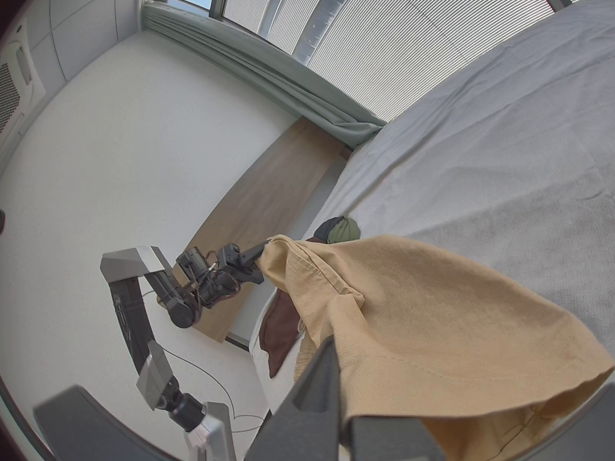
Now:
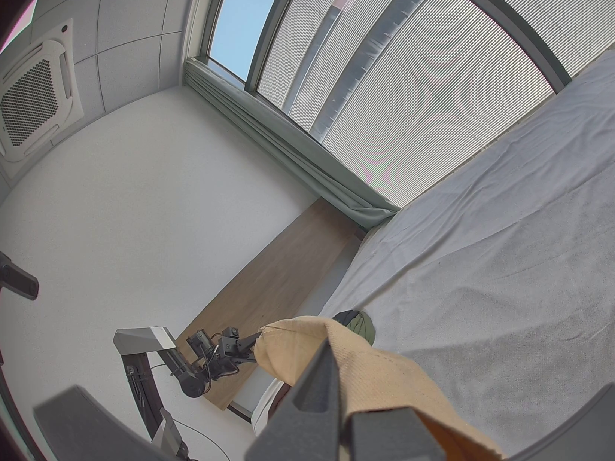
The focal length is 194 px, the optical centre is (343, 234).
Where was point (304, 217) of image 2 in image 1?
[286, 138]
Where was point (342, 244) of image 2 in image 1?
[327, 163]
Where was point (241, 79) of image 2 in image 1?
[204, 7]
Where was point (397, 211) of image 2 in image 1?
[384, 125]
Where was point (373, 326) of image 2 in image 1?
[357, 228]
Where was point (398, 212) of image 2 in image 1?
[385, 125]
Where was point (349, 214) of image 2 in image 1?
[333, 132]
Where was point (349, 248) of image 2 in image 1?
[335, 167]
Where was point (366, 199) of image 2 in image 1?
[351, 114]
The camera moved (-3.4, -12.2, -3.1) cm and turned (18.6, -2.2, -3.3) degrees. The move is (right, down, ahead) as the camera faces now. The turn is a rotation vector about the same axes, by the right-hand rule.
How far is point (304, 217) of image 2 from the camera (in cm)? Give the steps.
In image 1: (286, 138)
Lens distortion: too large to triangulate
Depth ~ 137.3 cm
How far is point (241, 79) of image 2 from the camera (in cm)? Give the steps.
In image 1: (204, 7)
Lens distortion: too large to triangulate
Depth ~ 138.1 cm
